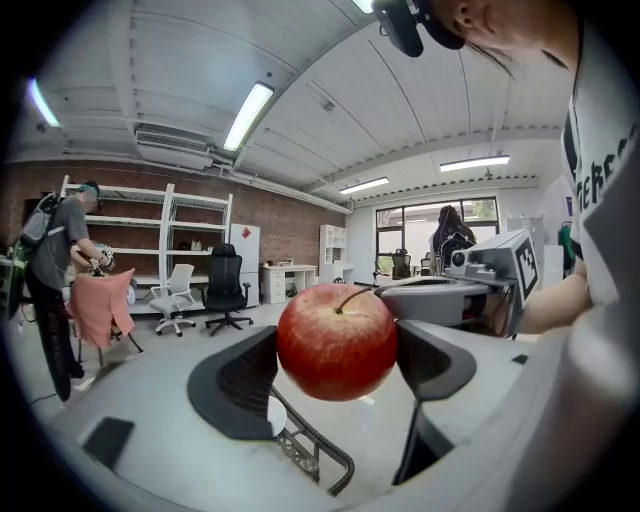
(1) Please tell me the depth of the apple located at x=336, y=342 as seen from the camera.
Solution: In this image, the depth of the apple located at x=336, y=342 is roughly 0.2 ft.
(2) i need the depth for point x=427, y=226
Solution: In camera coordinates, point x=427, y=226 has a depth of 10.6 ft.
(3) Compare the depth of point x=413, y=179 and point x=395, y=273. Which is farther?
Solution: Of point x=413, y=179 and point x=395, y=273, the one with the larger depth is point x=395, y=273.
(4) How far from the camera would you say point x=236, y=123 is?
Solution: The depth of point x=236, y=123 is 3.6 ft.
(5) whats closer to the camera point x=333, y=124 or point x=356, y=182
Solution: Of point x=333, y=124 and point x=356, y=182, the shallower in depth is point x=333, y=124.
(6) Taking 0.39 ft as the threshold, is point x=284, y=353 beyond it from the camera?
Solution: no
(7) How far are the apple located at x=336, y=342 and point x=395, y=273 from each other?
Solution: The estimated distance from point x=395, y=273 to the apple located at x=336, y=342 is 11.9 ft.
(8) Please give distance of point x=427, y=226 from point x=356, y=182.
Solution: Point x=356, y=182 lies at a distance from point x=427, y=226 of about 6.6 ft.
